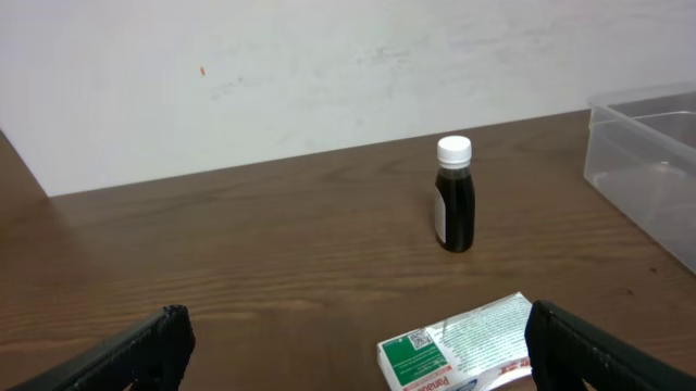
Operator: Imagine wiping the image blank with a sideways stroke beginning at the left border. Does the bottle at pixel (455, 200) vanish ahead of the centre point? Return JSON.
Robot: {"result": "no"}
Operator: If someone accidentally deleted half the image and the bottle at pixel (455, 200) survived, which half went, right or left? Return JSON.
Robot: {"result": "left"}
